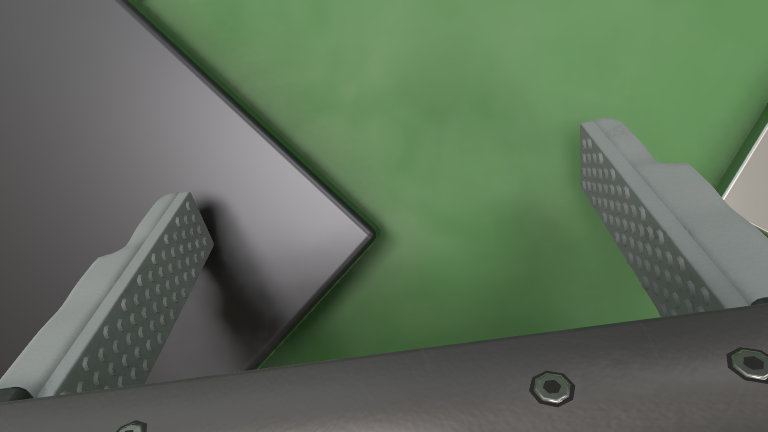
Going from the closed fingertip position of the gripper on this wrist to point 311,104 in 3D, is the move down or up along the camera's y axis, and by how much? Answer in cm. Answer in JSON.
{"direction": "up", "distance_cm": 3.0}

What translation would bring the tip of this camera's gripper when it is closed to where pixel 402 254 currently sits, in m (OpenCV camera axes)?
(0.006, 0.021, 0.023)

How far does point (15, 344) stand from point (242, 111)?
11.1 centimetres

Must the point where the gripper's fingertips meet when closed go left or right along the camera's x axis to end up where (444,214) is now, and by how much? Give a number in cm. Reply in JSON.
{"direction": "right", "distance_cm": 2.0}

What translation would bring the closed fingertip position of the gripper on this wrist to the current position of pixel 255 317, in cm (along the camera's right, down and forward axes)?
(-4.0, 4.0, 1.3)

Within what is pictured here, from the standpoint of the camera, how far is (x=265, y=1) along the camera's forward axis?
0.178 meters

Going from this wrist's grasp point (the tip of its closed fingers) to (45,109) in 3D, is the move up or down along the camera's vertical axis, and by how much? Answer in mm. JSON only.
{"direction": "up", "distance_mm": 27}

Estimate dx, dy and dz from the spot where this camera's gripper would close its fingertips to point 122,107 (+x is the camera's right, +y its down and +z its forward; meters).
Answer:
(-0.084, -0.027, 0.016)

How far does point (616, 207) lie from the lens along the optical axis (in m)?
0.119

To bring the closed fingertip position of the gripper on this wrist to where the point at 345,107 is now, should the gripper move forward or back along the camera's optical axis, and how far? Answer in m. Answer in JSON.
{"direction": "forward", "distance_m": 0.024}

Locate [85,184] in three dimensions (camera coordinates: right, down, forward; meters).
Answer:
(-0.097, -0.010, 0.171)

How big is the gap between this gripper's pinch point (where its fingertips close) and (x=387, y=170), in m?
0.024

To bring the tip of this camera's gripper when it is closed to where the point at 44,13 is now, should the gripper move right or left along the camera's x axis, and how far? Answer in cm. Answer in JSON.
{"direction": "left", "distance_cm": 11.0}

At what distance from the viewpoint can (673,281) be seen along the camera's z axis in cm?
9.4

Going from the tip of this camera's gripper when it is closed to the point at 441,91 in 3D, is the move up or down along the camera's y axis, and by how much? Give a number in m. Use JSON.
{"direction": "up", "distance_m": 0.033}

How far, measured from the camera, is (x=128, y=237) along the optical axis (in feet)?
0.558

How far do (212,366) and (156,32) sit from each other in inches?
4.26

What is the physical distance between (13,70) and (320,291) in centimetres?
12.5

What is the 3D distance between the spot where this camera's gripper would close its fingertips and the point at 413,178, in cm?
2.4

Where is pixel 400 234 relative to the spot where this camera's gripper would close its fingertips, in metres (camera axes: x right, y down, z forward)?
(0.006, 0.014, 0.023)
